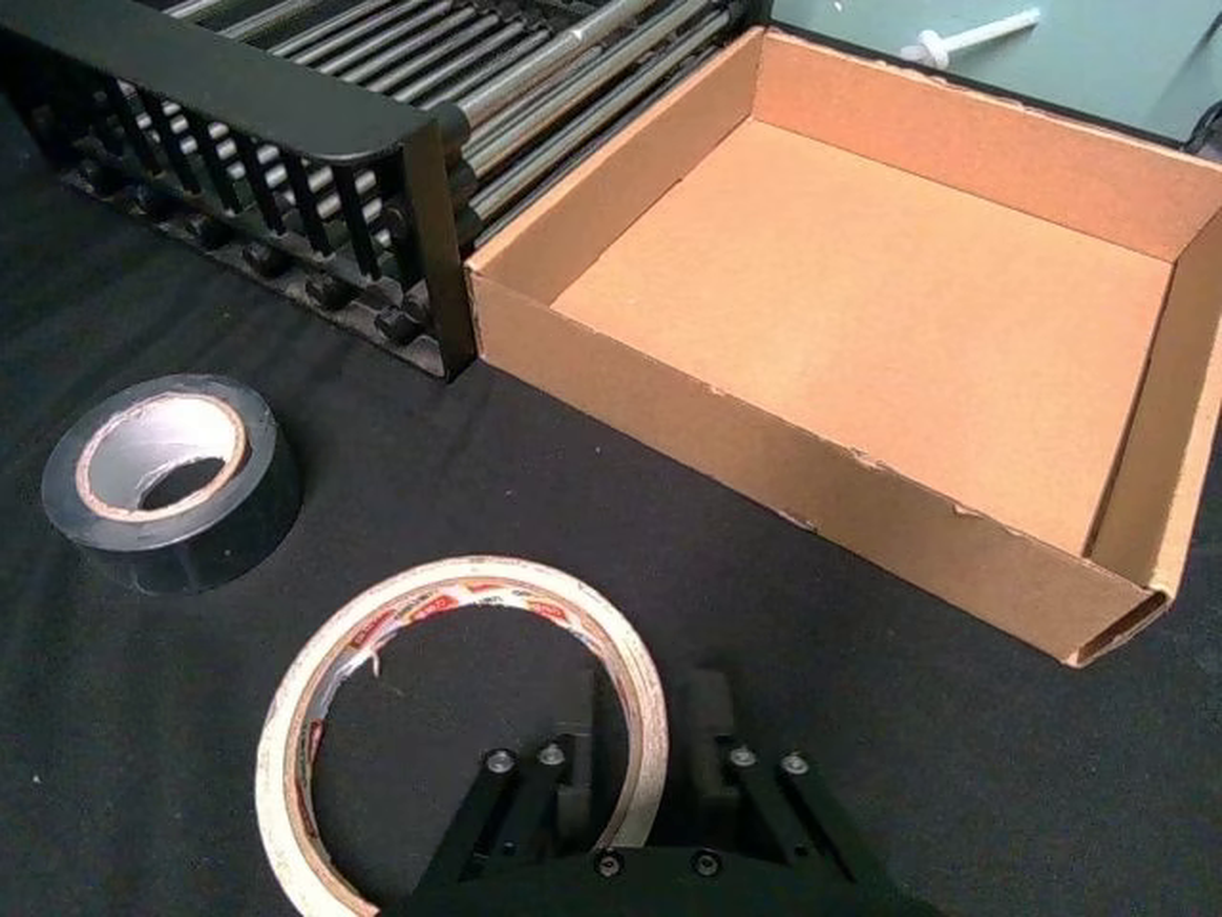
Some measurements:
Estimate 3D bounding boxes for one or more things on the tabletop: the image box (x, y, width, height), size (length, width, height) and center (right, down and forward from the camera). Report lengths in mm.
1. black tape roll: [42, 374, 258, 220]; [59, 57, 24]; [-119, 8, 208] mm

